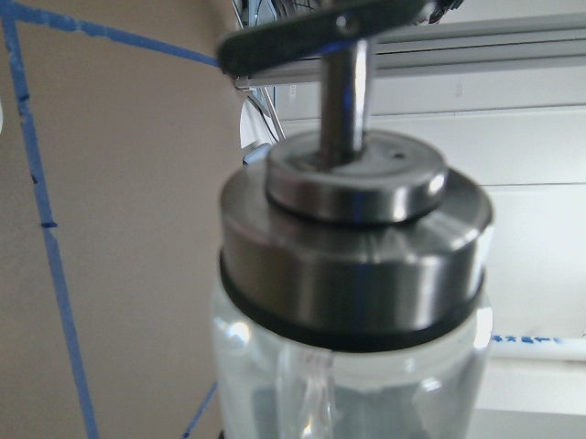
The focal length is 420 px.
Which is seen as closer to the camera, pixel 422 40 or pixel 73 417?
pixel 73 417

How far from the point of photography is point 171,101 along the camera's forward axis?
432mm

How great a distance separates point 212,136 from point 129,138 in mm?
186

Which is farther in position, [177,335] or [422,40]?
[422,40]

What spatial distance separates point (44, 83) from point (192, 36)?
0.817ft

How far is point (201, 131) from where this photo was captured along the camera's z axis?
506 mm

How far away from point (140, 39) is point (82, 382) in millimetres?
285

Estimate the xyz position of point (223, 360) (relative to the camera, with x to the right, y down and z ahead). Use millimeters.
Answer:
(-48, 98, 291)

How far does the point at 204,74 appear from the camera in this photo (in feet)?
1.691

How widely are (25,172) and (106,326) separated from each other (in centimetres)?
13.5

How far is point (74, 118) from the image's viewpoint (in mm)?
295

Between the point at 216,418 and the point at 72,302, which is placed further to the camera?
the point at 216,418

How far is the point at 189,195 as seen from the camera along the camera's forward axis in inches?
18.69

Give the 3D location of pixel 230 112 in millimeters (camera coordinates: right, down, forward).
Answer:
(-91, -150, 601)

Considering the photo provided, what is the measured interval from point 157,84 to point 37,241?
8.00 inches

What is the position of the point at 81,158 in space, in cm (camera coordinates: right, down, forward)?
(-15.1, -4.2, 30.1)

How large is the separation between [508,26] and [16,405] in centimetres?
61.9

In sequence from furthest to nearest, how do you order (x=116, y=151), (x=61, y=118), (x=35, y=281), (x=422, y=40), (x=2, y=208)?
(x=422, y=40) > (x=116, y=151) > (x=61, y=118) > (x=35, y=281) > (x=2, y=208)

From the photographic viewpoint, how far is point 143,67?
1.248 ft

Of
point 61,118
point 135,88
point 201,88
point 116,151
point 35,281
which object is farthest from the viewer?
point 201,88

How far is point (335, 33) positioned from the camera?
7.46 inches

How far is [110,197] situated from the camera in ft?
1.095

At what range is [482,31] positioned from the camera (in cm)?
53.2
